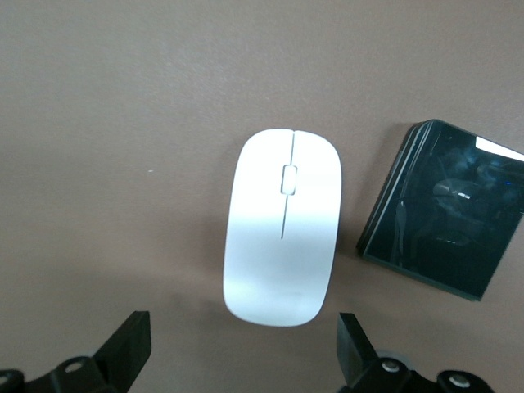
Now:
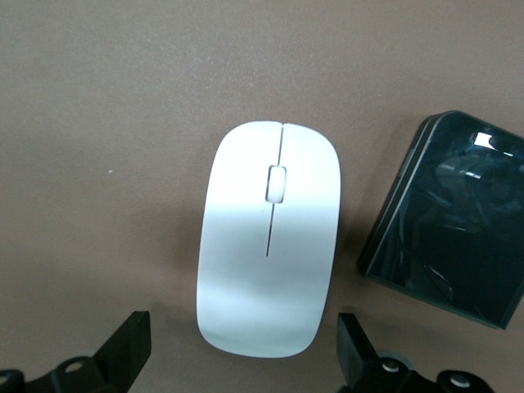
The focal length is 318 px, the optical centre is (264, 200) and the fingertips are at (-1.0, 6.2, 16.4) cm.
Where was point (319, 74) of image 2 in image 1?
[323, 89]
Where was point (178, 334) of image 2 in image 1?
[205, 317]
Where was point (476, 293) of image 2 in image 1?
[455, 269]
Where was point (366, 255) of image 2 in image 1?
[363, 239]
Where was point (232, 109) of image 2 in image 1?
[252, 119]
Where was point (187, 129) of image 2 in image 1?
[215, 136]
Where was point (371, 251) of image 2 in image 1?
[367, 236]
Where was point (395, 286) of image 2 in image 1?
[387, 264]
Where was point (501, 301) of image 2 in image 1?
[476, 275]
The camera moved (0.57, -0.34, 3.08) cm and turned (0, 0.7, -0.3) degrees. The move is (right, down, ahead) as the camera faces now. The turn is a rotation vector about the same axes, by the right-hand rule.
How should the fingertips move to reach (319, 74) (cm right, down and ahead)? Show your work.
In image 1: (323, 89)
Lens distortion: small
Corrected for the turn = (323, 89) rotated by (0, -0.7, 0.3) degrees = (320, 90)
Shift in y = 90 - 74 = 16 px
Pixels from centre = 90 - 200 = -110 px
Depth = (focal length * move down - pixels from centre * move ahead) / shift = (318 * (-0.34) - (-110) * 3.08) / 16 = (-108.12 - (-338.8)) / 16 = 230.68 / 16 = 14.4 cm
Right of the camera = (x - centre x) * depth / focal length = (319 - 264) * 14.4 / 318 = 2.5 cm
Down from the camera = (y - centre y) * depth / focal length = (74 - 200) * 14.4 / 318 = -5.7 cm
From the fingertips = (right, down, depth) - fingertips = (2.5, -5.7, 14.4) - (-1.0, 6.2, 16.4) = (3.5, -11.9, -2.0) cm
Between the fingers? no
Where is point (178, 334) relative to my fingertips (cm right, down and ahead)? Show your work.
In image 1: (205, 317)
Lens distortion: small
Corrected for the turn = (205, 317) rotated by (0, -0.7, 0.3) degrees = (200, 317)
Shift in x = 200 - 178 = 22 px
Pixels from centre = 200 - 264 = -64 px
Depth = (focal length * move right - pixels from centre * move ahead) / shift = (318 * 0.57 - (-64) * 3.08) / 22 = (181.26 - (-197.12)) / 22 = 378.38 / 22 = 17.2 cm
Right of the camera = (x - centre x) * depth / focal length = (178 - 264) * 17.2 / 318 = -4.7 cm
Down from the camera = (y - centre y) * depth / focal length = (334 - 200) * 17.2 / 318 = 7.2 cm
From the fingertips = (right, down, depth) - fingertips = (-4.7, 7.2, 17.2) - (-1.0, 6.2, 16.4) = (-3.7, 1.0, 0.8) cm
Between the fingers? maybe
